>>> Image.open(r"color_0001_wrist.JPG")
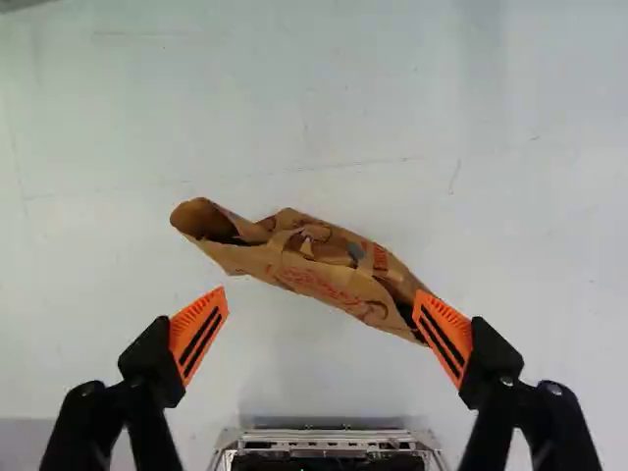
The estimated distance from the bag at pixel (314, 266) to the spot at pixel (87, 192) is 656 millimeters.
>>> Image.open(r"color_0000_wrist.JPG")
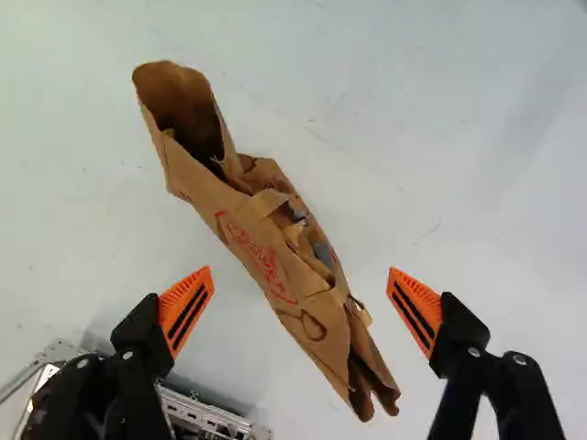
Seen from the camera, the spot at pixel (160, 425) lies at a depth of 78 millimeters.
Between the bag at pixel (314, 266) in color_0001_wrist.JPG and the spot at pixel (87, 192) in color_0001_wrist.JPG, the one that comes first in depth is the bag at pixel (314, 266) in color_0001_wrist.JPG.
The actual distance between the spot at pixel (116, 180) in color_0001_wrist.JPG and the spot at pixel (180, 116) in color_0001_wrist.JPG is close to 226 millimeters.
